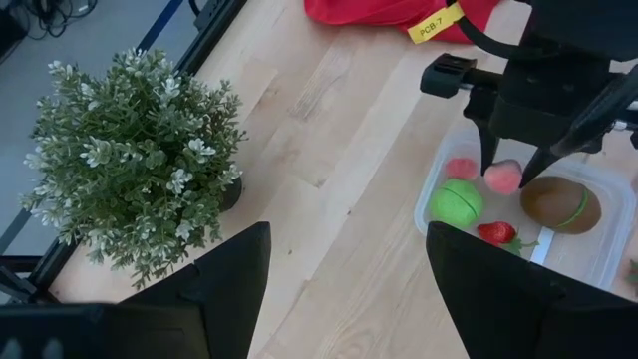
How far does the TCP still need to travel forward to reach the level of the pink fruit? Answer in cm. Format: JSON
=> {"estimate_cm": 19}
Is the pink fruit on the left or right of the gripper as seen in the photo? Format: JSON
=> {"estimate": "right"}
